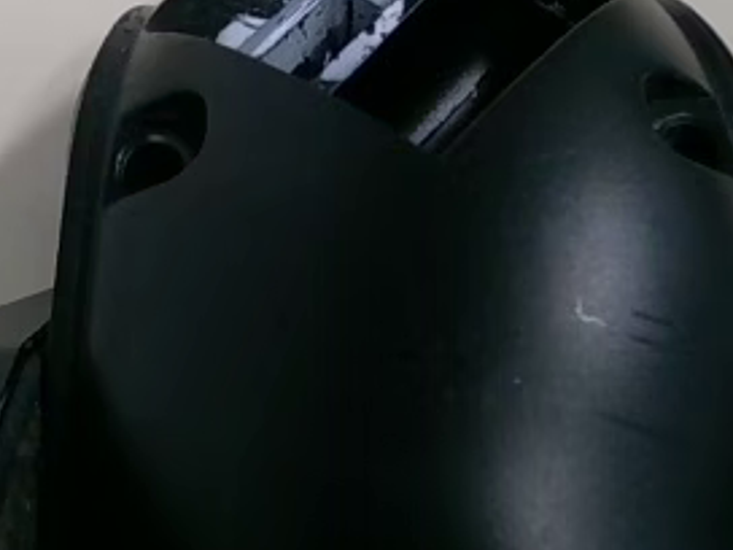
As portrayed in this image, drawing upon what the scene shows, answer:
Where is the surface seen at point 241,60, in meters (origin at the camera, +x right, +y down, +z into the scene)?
(-0.011, -0.019, 0.090)

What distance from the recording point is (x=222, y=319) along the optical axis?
0.255ft

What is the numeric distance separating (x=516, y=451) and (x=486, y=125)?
0.089 feet

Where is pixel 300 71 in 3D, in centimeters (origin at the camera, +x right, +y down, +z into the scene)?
(-0.6, -1.8, 9.4)

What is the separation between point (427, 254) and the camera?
8.1cm

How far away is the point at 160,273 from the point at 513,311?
0.027m

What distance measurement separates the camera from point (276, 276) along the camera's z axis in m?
0.079

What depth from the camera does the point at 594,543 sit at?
74 millimetres

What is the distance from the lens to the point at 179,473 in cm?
7.3

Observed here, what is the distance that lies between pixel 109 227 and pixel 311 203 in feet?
0.053

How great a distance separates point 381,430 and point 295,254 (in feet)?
0.048

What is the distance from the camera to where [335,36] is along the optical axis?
0.316ft

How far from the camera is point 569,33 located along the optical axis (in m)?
0.095

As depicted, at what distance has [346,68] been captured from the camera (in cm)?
9.4

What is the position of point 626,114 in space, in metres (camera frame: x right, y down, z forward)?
(0.022, -0.014, 0.090)

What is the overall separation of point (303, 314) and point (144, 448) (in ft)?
0.049

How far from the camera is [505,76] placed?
0.317ft
